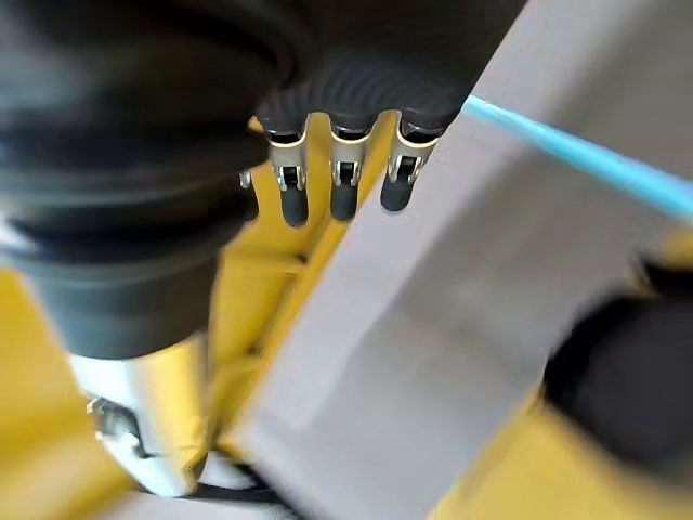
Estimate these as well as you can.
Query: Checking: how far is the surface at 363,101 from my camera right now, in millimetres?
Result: That's 88 millimetres.
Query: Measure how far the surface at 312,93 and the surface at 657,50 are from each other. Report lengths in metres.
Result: It comes to 0.765 metres.
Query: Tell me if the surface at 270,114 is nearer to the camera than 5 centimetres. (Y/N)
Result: N
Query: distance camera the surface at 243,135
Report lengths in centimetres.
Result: About 6.2 centimetres.
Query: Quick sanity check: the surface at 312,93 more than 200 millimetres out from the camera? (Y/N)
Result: N
